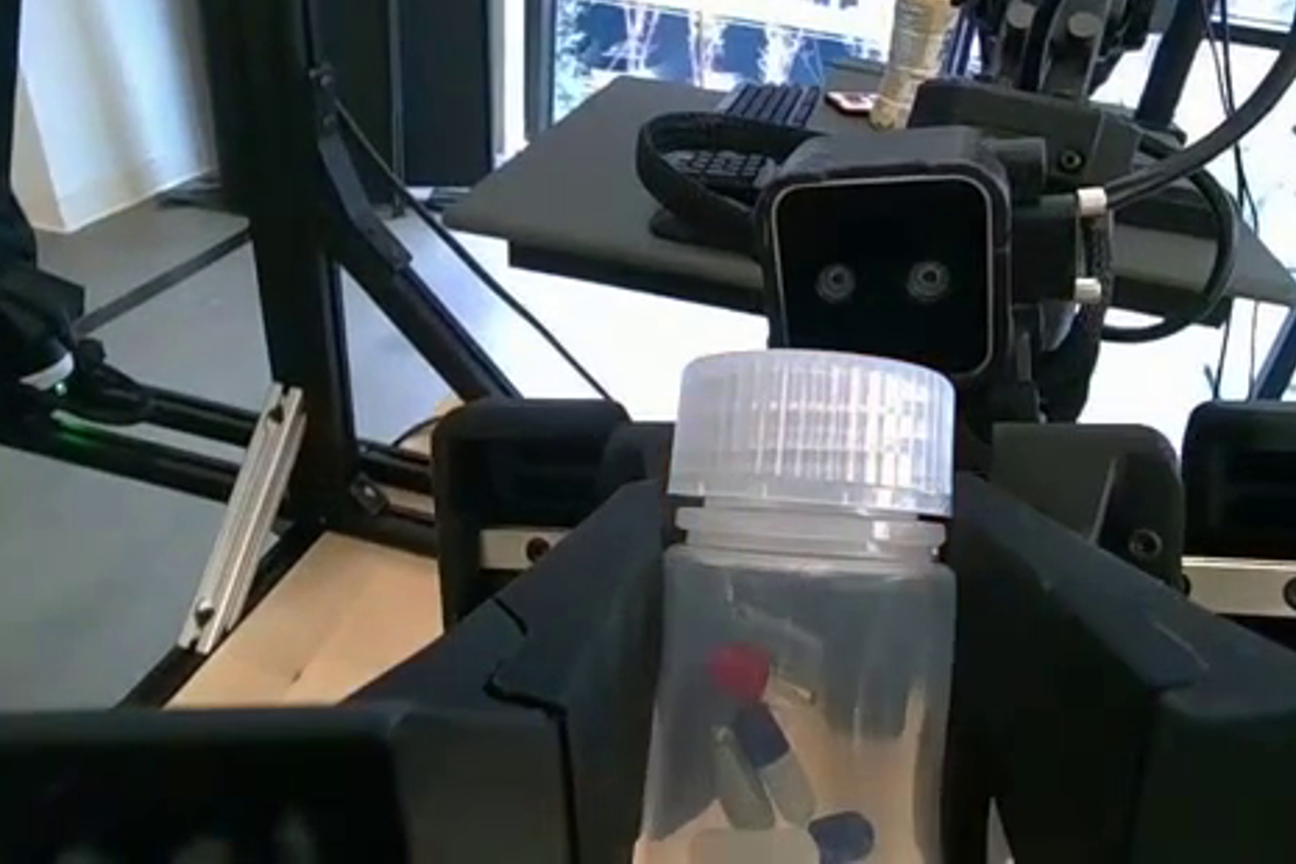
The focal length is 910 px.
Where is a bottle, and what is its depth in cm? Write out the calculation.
Pixel: (809, 586)
Opposite edges: (664, 602), (950, 621)
Apparent span = √((950 − 664)² + (621 − 602)²) = 287 px
True span ≈ 2.9 cm
Depth = focal length × true span / apparent span = 910 × 2.9 / 287 = 9.2 cm
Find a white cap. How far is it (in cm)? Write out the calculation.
Pixel: (818, 430)
Opposite edges: (679, 421), (951, 440)
Apparent span = √((951 − 679)² + (440 − 421)²) = 273 px
True span ≈ 3.0 cm
Depth = focal length × true span / apparent span = 910 × 3.0 / 273 = 10.0 cm
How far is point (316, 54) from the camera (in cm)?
44.1
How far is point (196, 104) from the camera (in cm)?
301.8
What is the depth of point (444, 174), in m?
3.170
